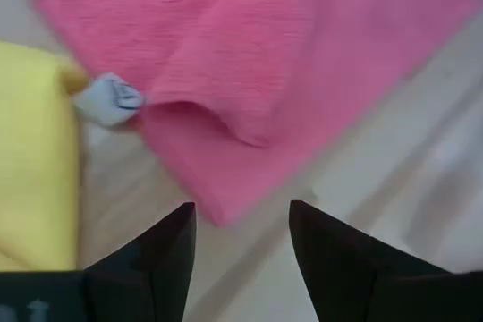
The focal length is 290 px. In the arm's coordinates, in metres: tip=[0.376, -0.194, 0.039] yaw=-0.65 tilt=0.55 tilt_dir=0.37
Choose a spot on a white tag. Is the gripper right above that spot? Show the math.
White tag: pixel (109, 101)
Where the gripper would land: (212, 210)
Offset right in the image ≈ -0.050 m
Offset up in the image ≈ 0.046 m
Image right, in the arm's axes = (cos(yaw), sin(yaw)) = (cos(-0.65), sin(-0.65)) = (0.796, -0.605)
Image up, in the arm's axes = (-sin(yaw), cos(yaw)) = (0.605, 0.796)
Move = offset right · image right + offset up · image up = -0.050 · (0.796, -0.605) + 0.046 · (0.605, 0.796) = (-0.012, 0.067) m
New position = tip + move = (0.376, -0.194) + (-0.012, 0.067) = (0.364, -0.127) m
Length of the move = √((-0.012)² + 0.067²) = 0.068 m
Lined up (within 0.02 m)? 0.068 ≥ 0.02, so no
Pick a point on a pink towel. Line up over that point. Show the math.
Pink towel: pixel (246, 115)
Where the gripper would land: (212, 210)
Offset right in the image ≈ 0.013 m
Offset up in the image ≈ 0.045 m
Image right, in the arm's axes = (cos(yaw), sin(yaw)) = (cos(-0.65), sin(-0.65)) = (0.796, -0.605)
Image up, in the arm's axes = (-sin(yaw), cos(yaw)) = (0.605, 0.796)
Move = offset right · image right + offset up · image up = 0.013 · (0.796, -0.605) + 0.045 · (0.605, 0.796) = (0.038, 0.028) m
New position = tip + move = (0.376, -0.194) + (0.038, 0.028) = (0.414, -0.166) m
Length of the move = √(0.038² + 0.028²) = 0.047 m
Lined up before moving (within 0.02 m)? 0.047 ≥ 0.02, so no
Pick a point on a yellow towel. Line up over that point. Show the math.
Yellow towel: pixel (2, 170)
Where the gripper would land: (212, 210)
Offset right in the image ≈ -0.088 m
Offset up in the image ≈ 0.016 m
Image right, in the arm's axes = (cos(yaw), sin(yaw)) = (cos(-0.65), sin(-0.65)) = (0.796, -0.605)
Image up, in the arm's axes = (-sin(yaw), cos(yaw)) = (0.605, 0.796)
Move = offset right · image right + offset up · image up = -0.088 · (0.796, -0.605) + 0.016 · (0.605, 0.796) = (-0.060, 0.066) m
New position = tip + move = (0.376, -0.194) + (-0.060, 0.066) = (0.316, -0.128) m
Length of the move = √((-0.060)² + 0.066²) = 0.089 m
Lined up before moving (within 0.02 m)? 0.089 ≥ 0.02, so no
